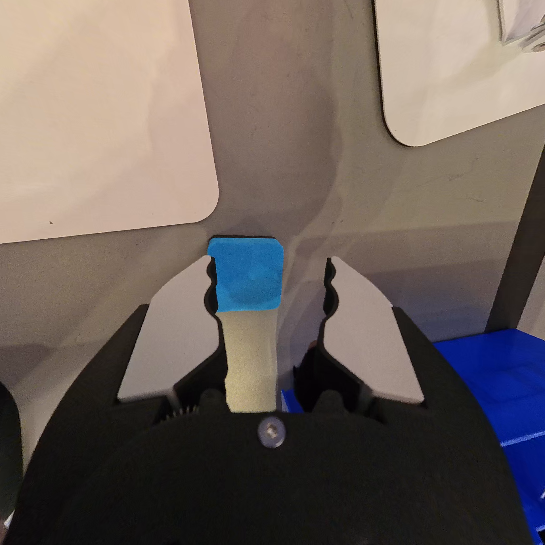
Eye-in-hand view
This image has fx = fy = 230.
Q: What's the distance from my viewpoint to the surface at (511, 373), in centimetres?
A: approx. 19.5 cm
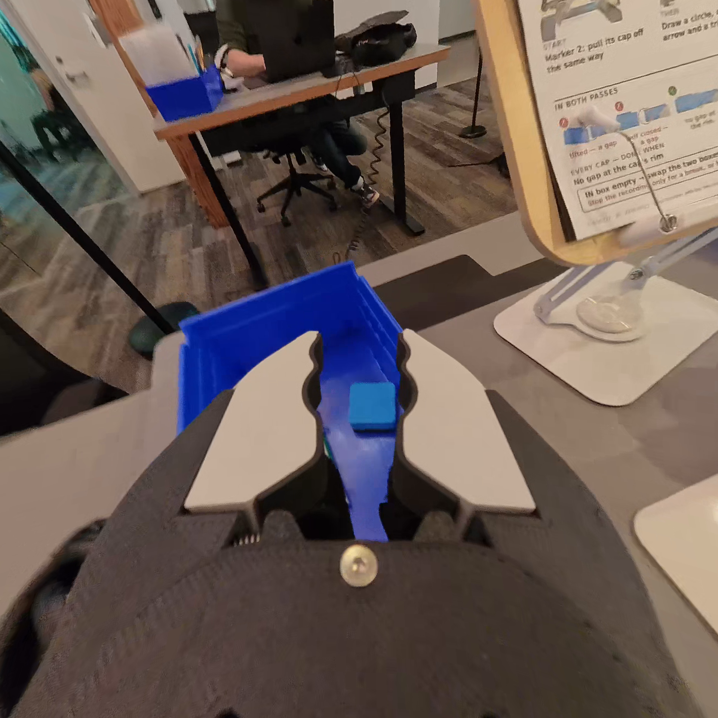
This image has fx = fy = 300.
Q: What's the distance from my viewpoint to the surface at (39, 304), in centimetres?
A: approx. 210.3 cm
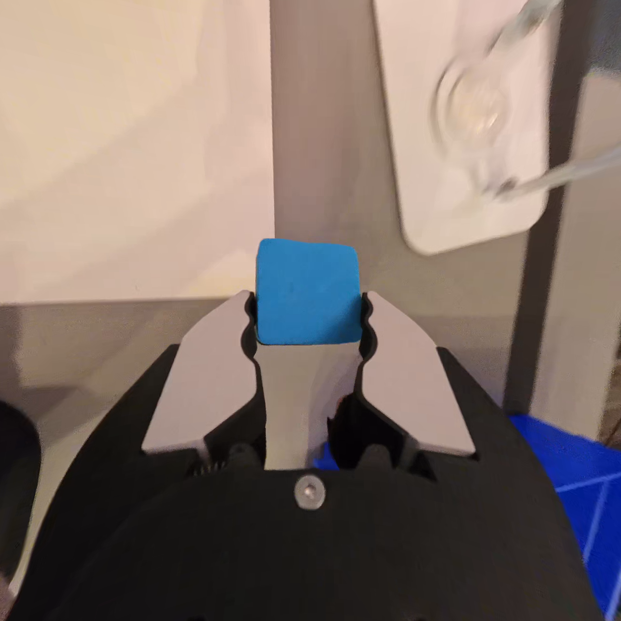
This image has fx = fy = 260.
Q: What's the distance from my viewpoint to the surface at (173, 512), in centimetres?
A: approx. 4.7 cm
